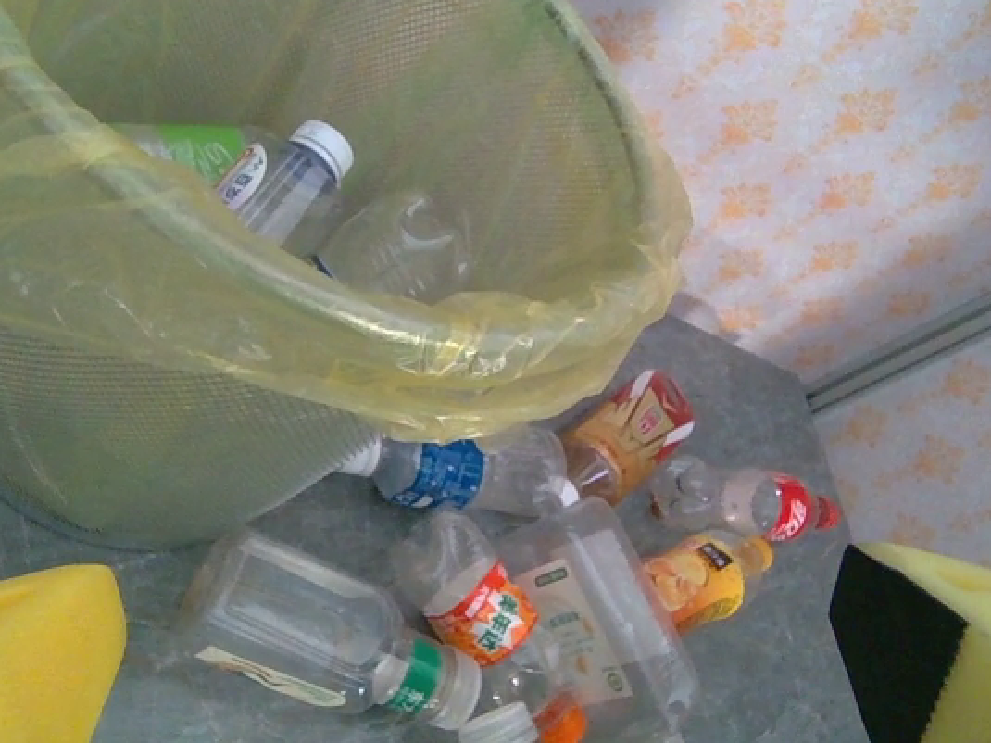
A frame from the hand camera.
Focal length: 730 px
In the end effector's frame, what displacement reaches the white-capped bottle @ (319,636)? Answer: left by 7.6cm; down by 22.9cm; forward by 18.5cm
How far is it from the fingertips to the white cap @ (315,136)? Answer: 29.8cm
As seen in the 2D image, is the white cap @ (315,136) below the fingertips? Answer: no
